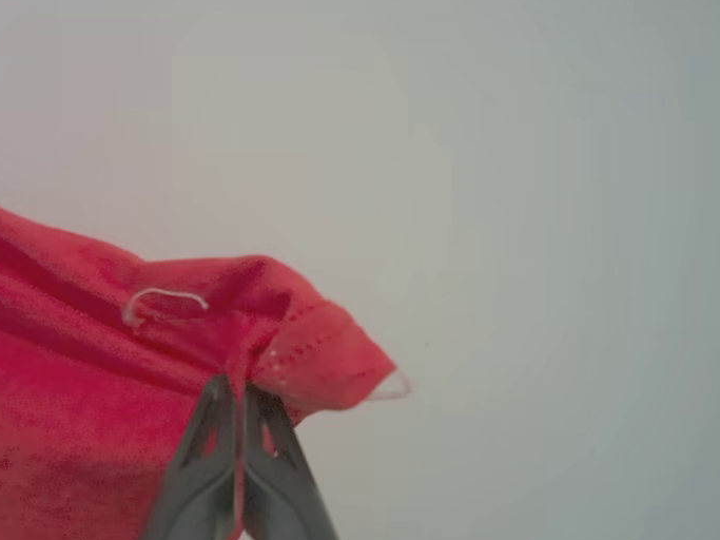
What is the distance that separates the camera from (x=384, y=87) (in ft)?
1.175

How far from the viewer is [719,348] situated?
236 mm

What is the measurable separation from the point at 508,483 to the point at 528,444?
0.026m

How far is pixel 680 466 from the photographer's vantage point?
9.47 inches

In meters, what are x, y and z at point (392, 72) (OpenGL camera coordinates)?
(0.018, 0.123, -0.358)

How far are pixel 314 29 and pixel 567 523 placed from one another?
32.6 centimetres

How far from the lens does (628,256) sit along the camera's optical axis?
23.7 cm

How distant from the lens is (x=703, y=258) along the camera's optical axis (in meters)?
0.235

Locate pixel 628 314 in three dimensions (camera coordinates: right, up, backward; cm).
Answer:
(10.8, -2.0, -23.9)

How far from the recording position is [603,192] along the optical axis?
0.822 feet

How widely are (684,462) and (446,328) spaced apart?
11.1cm

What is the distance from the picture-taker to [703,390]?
23.8cm

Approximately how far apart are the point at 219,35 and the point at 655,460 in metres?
0.358

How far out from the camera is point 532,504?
25.2cm

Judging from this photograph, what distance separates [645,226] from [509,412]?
0.303 ft

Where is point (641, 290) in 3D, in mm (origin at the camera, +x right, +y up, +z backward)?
(111, -10, -238)

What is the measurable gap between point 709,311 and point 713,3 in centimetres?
19.3

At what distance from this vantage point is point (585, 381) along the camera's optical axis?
242 mm
